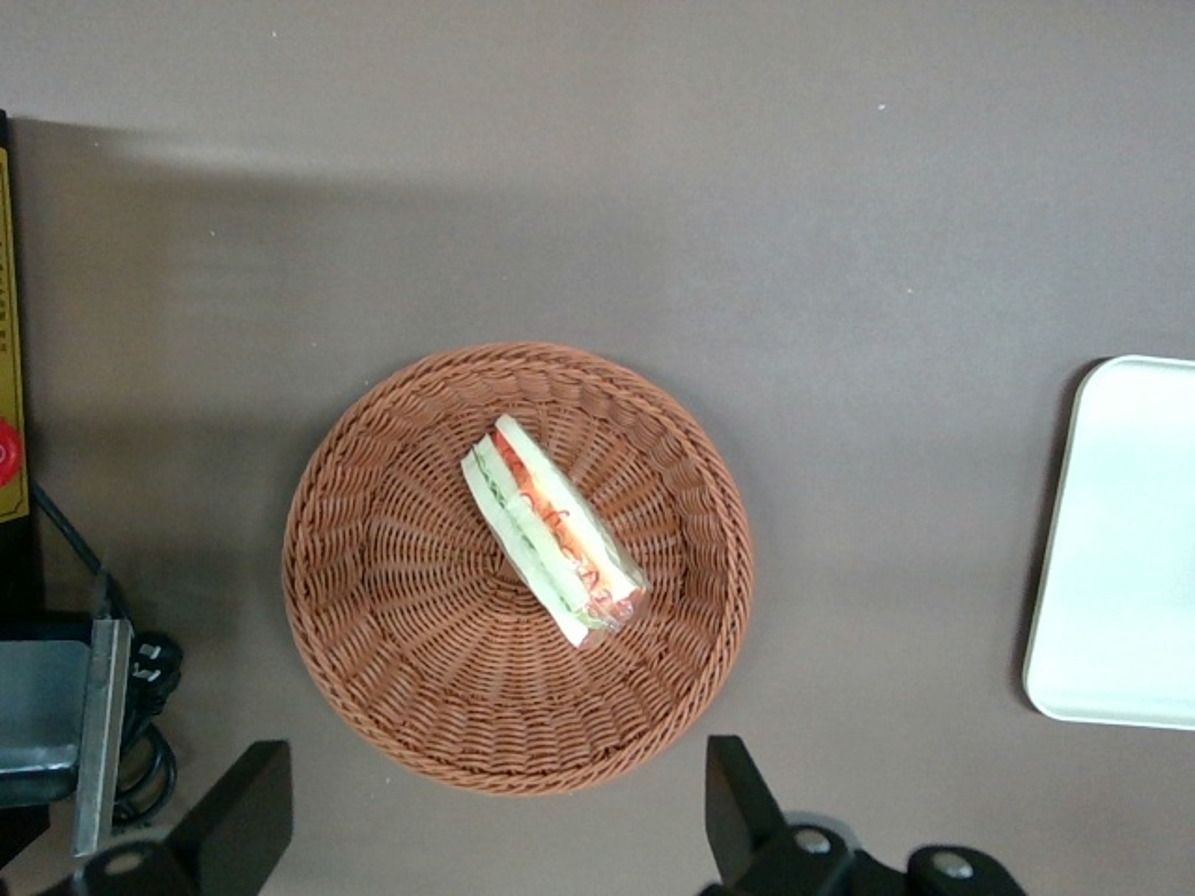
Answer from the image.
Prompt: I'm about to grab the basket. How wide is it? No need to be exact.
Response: Approx. 290 mm.

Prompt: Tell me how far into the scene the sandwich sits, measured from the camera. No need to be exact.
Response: Approx. 398 mm.

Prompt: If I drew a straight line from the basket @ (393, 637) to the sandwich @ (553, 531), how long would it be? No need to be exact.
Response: Approx. 178 mm.

